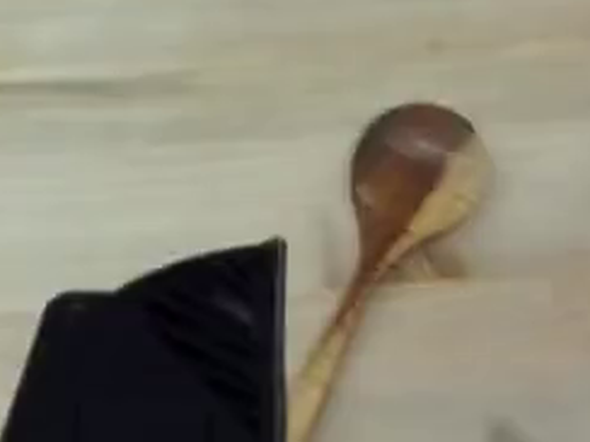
pixel (392, 121) range from camera:
47.4 cm
depth to pixel (155, 37):
51.2 cm
depth to the tan spoon @ (400, 192):
46.0 cm
pixel (102, 112) depth:
48.8 cm
